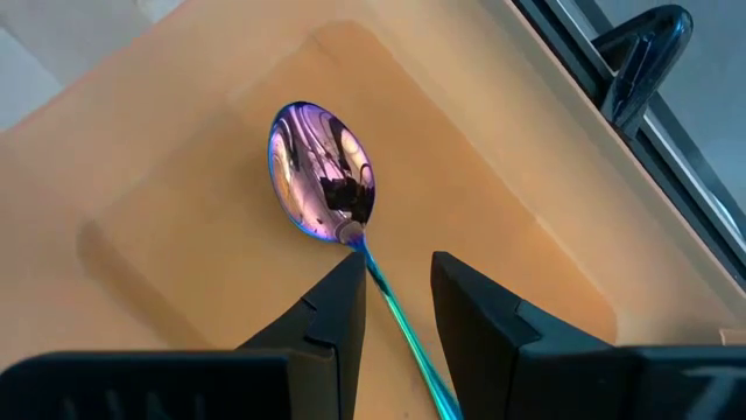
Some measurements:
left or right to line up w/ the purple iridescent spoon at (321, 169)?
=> Left.
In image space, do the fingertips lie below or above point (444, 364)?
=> Above.
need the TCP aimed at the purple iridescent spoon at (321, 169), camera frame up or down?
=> Up.
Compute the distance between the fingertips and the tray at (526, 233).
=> 12.2 cm.
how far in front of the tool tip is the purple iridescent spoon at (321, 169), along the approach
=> 5.0 cm.
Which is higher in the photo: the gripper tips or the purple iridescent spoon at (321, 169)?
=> The purple iridescent spoon at (321, 169).
